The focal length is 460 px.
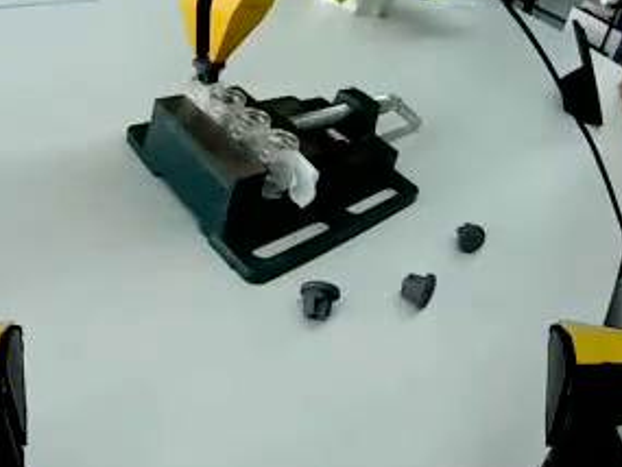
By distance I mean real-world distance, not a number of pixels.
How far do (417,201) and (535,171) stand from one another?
18.6 centimetres

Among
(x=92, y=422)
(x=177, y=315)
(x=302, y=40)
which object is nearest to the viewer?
(x=92, y=422)

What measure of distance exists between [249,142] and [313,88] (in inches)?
8.16

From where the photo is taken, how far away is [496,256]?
299 mm

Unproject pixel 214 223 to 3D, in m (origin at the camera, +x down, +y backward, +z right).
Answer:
(-0.004, -0.228, -0.047)

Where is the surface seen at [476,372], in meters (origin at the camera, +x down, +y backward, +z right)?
(0.073, -0.220, 0.084)

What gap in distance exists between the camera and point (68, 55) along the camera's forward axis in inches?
13.08

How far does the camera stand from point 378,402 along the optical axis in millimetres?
194

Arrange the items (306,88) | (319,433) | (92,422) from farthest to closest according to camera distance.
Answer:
(306,88)
(319,433)
(92,422)

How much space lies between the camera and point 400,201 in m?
0.30

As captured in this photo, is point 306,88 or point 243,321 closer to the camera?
point 243,321

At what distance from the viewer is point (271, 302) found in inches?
8.64

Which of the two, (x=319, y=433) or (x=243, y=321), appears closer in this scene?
(x=319, y=433)

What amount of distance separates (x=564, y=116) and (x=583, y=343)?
631 millimetres

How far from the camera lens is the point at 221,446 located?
16.0 cm

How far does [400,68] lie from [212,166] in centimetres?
39.1

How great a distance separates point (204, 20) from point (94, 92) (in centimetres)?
13.0

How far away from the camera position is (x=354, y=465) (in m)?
0.17

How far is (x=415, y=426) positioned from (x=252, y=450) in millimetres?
71

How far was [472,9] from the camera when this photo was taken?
45.26 inches

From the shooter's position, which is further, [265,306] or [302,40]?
[302,40]

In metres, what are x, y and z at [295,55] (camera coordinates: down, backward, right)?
(-0.188, -0.468, -0.015)

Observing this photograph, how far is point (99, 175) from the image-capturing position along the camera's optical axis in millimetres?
244
